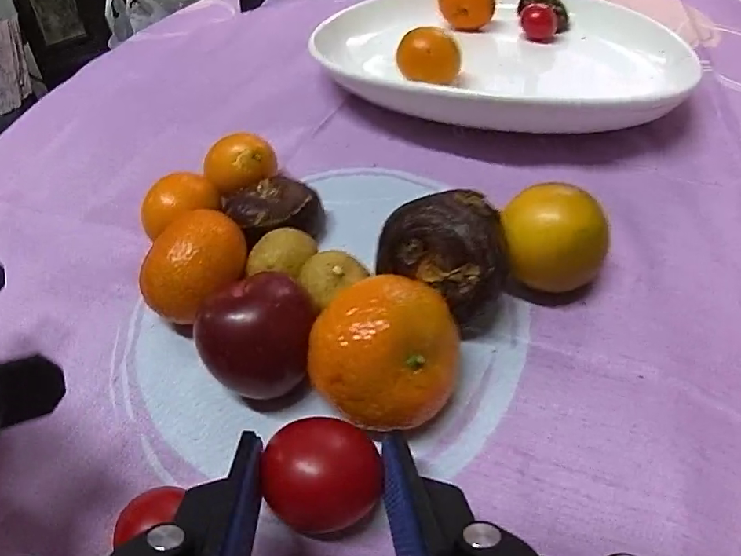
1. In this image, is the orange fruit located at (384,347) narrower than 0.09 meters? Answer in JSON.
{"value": true}
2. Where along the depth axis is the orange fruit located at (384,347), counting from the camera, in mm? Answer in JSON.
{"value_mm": 118}
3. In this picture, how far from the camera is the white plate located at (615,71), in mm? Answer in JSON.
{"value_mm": 241}
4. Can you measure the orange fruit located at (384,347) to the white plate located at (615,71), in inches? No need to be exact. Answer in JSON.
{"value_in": 11}
